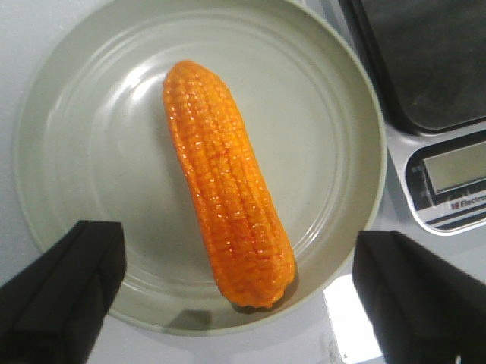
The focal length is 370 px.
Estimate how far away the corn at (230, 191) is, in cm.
19.4
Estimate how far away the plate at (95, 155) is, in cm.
19.6
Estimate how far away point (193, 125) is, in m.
0.190
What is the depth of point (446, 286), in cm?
7.7
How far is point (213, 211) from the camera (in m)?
0.184
